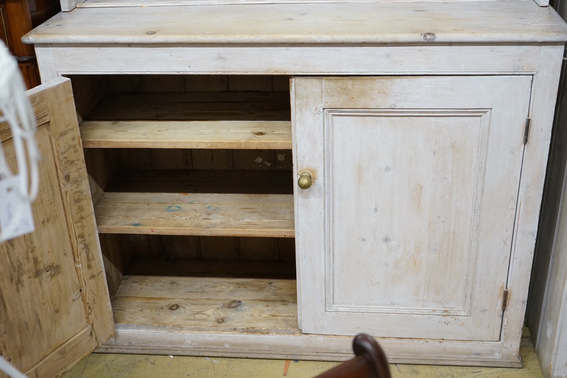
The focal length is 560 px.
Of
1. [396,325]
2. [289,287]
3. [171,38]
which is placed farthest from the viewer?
[289,287]

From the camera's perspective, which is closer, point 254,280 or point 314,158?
point 314,158

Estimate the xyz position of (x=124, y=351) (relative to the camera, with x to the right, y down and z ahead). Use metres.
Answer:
(-0.55, 0.56, 1.93)

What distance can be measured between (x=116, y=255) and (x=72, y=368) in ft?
1.41

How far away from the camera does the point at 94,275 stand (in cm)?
167

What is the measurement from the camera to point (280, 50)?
4.66 ft

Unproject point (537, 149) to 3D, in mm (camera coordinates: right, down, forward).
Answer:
(670, -104, 1474)

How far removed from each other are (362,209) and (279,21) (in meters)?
0.57

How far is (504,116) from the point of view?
4.73 feet

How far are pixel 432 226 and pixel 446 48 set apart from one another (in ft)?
1.67

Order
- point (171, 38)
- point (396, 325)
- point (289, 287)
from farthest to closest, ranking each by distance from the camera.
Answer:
point (289, 287)
point (396, 325)
point (171, 38)

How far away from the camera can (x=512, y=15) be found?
1.49 m

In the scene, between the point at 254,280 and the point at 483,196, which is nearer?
the point at 483,196

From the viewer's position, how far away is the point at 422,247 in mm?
1638

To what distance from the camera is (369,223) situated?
1622 mm

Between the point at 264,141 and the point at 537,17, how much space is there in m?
0.79

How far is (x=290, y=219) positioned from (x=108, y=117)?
67 cm

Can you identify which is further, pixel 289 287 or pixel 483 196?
pixel 289 287

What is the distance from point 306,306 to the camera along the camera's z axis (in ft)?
5.83

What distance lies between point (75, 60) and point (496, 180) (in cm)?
119

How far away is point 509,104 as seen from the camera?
4.68 ft

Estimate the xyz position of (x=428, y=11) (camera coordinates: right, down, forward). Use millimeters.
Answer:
(409, -500, 1569)

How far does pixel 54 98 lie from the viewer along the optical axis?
1.39 metres
